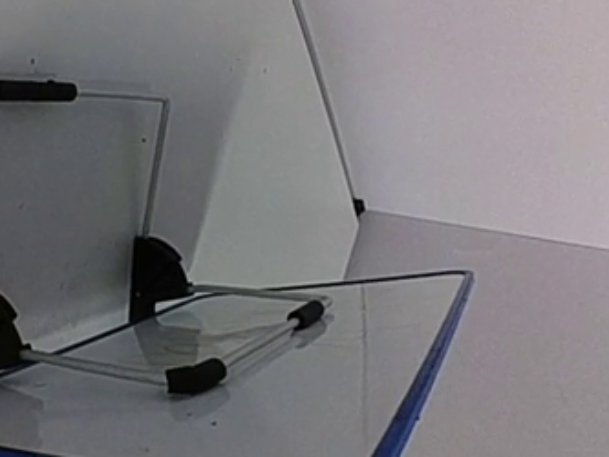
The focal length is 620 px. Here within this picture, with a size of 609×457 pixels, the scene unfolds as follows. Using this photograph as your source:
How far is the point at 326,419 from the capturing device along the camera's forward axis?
0.183 meters

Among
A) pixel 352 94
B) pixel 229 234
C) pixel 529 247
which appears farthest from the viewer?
pixel 529 247

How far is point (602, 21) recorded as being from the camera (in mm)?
587

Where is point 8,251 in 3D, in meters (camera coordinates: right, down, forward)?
(-0.154, 0.013, 0.299)

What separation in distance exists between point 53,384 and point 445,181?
0.768 m

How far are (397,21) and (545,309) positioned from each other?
1.678 feet

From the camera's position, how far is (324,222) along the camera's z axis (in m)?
0.836

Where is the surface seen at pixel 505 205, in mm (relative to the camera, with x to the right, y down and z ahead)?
(315, -34, 944)

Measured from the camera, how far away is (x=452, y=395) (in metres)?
0.891

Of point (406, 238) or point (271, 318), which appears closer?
point (271, 318)

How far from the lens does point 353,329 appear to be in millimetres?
296

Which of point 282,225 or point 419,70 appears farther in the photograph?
point 419,70

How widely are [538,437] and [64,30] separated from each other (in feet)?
2.667

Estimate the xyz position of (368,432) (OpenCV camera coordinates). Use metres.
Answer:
(0.019, 0.057, 0.169)

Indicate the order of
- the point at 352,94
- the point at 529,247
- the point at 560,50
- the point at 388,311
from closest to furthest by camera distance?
1. the point at 388,311
2. the point at 560,50
3. the point at 352,94
4. the point at 529,247

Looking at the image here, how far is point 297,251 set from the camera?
75.0 cm

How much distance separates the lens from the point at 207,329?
0.347 metres

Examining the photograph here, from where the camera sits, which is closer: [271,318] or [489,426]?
[271,318]

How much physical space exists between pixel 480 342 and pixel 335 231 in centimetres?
28.3

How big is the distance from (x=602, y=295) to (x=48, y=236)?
0.860 meters

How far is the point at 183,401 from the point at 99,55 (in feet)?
0.741

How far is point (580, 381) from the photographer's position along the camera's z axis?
0.859 metres

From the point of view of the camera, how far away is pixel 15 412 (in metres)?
0.213
